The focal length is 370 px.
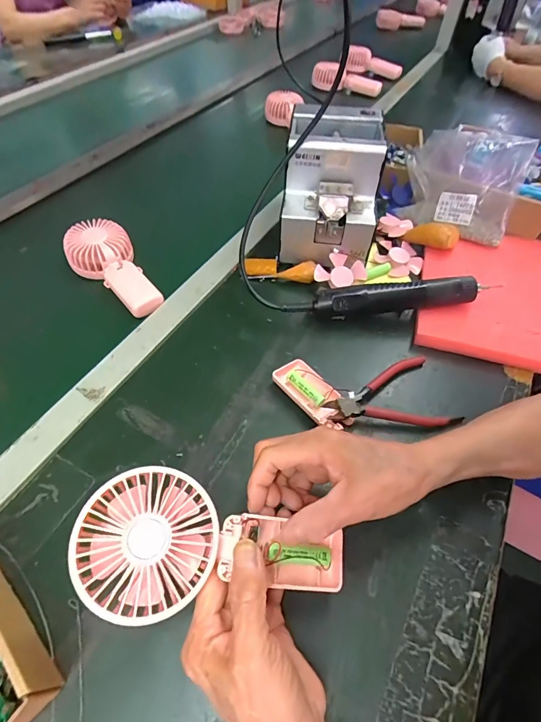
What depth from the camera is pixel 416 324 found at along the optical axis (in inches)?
18.81

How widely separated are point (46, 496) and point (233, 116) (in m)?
1.111

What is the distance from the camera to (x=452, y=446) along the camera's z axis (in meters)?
0.297

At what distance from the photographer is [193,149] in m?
1.065

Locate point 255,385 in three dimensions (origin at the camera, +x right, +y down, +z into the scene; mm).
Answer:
(-17, 27, 426)

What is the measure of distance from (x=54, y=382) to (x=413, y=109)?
98.8 cm

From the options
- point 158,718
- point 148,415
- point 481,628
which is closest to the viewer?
point 158,718

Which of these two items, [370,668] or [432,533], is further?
[432,533]

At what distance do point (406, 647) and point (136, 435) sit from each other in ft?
0.970

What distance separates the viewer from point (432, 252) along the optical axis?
0.534 metres

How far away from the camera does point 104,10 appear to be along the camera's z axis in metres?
1.147

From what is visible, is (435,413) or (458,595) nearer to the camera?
(458,595)

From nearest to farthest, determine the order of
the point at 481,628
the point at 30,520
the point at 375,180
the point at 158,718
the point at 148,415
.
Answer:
the point at 158,718 < the point at 481,628 < the point at 30,520 < the point at 148,415 < the point at 375,180

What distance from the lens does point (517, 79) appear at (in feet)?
2.816

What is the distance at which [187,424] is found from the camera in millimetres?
396

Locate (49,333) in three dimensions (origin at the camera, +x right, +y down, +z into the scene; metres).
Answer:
(-0.420, -0.052, 0.712)

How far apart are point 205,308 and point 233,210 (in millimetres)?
848

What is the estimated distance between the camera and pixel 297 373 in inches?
16.41

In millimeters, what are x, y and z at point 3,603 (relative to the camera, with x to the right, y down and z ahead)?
(-190, 173, 267)

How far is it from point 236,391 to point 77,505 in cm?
18.8

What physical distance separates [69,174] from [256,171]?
615mm

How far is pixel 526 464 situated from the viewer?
328mm
